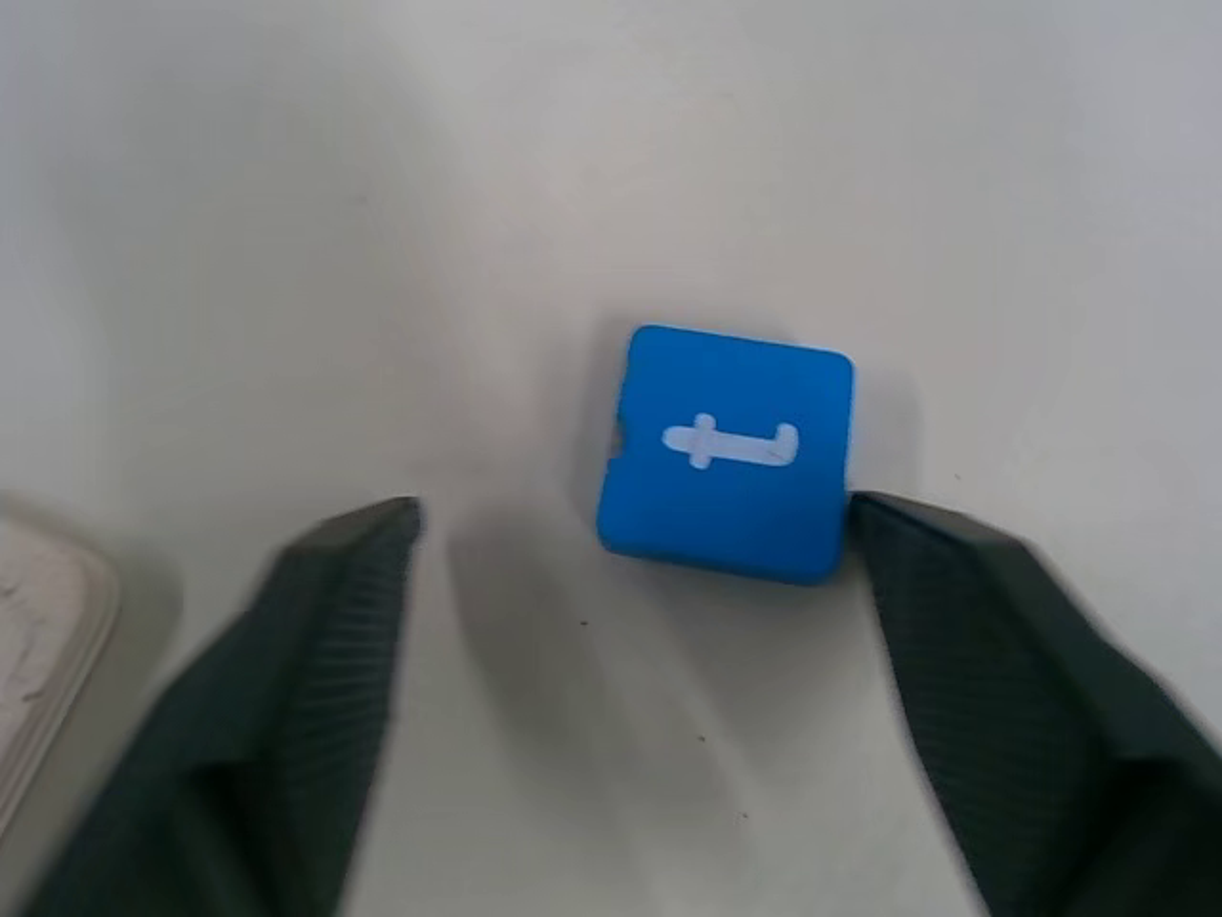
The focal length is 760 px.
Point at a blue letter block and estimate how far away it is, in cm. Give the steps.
Pixel: (726, 453)
Endpoints: (713, 566), (749, 340)
Size in pixels = √((749 - 713)² + (566 - 340)²) = 229 px
Actual size ≈ 3.2 cm
Distance from the camera = focal length · actual size / size in pixels = 760 · 3.2 / 229 = 10.6 cm
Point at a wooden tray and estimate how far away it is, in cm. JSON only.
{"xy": [39, 619], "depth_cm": 10.3}
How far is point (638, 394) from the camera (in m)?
0.10
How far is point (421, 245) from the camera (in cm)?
12.5
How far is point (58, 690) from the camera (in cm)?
9.9
